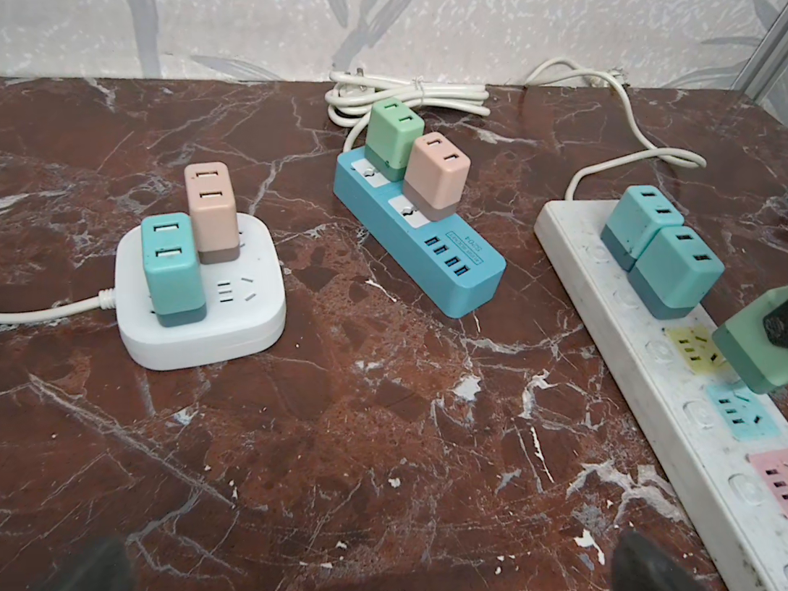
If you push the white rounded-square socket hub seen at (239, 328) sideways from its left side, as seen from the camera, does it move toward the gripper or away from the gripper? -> toward the gripper
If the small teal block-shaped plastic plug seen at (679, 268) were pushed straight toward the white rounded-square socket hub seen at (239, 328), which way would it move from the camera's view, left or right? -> left
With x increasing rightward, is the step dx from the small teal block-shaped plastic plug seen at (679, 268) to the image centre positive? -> no
